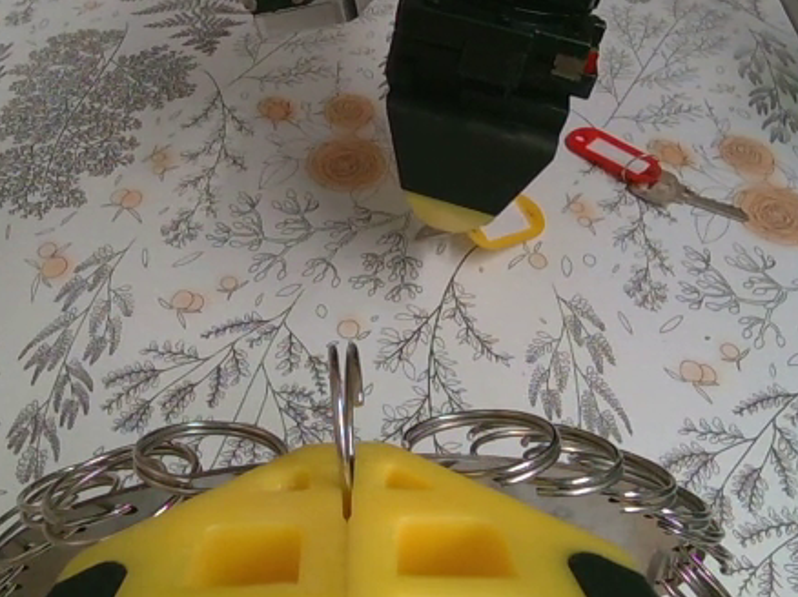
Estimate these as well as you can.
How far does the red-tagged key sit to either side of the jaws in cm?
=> Right 13 cm.
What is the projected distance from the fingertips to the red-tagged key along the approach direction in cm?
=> ~27 cm.
